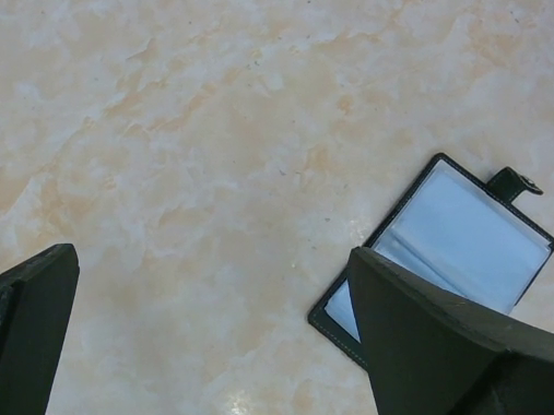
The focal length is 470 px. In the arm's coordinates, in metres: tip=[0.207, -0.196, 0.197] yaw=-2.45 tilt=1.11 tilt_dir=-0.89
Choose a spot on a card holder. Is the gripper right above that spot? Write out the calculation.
Card holder: pixel (457, 234)
Where the gripper would land: (205, 291)
Gap right in the image ~ 0.174 m
Gap up in the image ~ 0.038 m
Image right, in the arm's axes = (cos(yaw), sin(yaw)) = (cos(-2.45), sin(-2.45)) = (-0.770, -0.638)
Image up, in the arm's axes = (-sin(yaw), cos(yaw)) = (0.638, -0.770)
Move = gap right * image right + gap up * image up = 0.174 * (-0.770, -0.638) + 0.038 * (0.638, -0.770) = (-0.110, -0.140) m
New position = tip + move = (0.207, -0.196) + (-0.110, -0.140) = (0.097, -0.336) m
Distance to move = sqrt((-0.110)**2 + (-0.140)**2) = 0.178 m
Lined up (within 0.02 m)? 0.178 >= 0.02, so no
